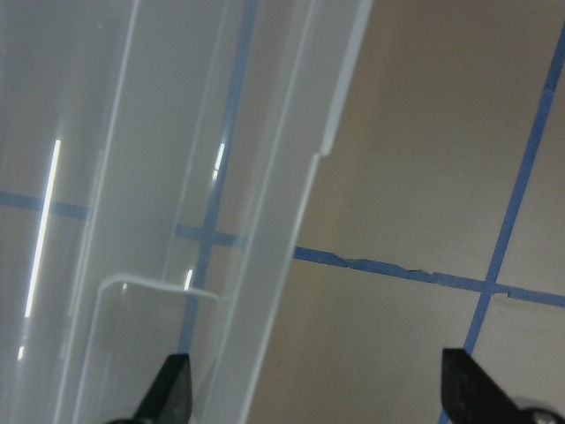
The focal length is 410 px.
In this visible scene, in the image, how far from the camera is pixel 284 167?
1.021 feet

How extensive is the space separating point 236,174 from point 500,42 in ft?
0.724

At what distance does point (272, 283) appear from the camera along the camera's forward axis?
33.0cm

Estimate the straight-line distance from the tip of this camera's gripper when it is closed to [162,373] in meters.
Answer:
0.059

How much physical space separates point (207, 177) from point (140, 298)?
4.31 inches

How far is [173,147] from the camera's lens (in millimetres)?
301

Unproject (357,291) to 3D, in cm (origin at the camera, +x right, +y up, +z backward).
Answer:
(6.0, -6.6, -33.7)

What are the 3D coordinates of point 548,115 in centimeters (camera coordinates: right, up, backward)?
(20.7, 7.6, -32.0)

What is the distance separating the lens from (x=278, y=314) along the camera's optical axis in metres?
0.336

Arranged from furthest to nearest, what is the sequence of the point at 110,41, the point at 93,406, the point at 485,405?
the point at 93,406 > the point at 110,41 > the point at 485,405

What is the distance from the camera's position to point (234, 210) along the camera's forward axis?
31.5 cm

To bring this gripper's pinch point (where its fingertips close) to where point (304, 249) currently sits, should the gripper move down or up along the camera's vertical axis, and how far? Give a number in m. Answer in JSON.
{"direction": "up", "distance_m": 0.028}

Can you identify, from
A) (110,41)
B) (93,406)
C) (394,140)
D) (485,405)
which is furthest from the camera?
(93,406)

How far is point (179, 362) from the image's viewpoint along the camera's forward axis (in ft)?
0.447

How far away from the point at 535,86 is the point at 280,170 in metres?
0.206

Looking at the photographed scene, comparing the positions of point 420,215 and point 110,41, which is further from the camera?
point 420,215

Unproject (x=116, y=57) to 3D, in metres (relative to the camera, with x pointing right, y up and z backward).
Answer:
(-0.116, 0.107, -0.285)

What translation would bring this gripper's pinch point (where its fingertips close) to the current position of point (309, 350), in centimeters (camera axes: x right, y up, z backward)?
(0.9, -5.8, -18.5)

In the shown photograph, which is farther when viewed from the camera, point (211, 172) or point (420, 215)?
point (420, 215)

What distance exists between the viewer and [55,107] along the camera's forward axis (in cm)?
28.8

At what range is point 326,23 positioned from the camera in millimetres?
292

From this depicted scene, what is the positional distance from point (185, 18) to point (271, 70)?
0.068 m

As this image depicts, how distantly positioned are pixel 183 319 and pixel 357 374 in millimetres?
155

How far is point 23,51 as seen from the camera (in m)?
0.279

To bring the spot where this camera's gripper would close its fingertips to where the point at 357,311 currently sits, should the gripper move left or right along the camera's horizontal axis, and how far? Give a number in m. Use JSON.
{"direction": "right", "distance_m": 0.049}

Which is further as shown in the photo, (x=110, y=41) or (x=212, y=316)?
(x=212, y=316)

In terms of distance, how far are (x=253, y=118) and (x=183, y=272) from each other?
0.131 m
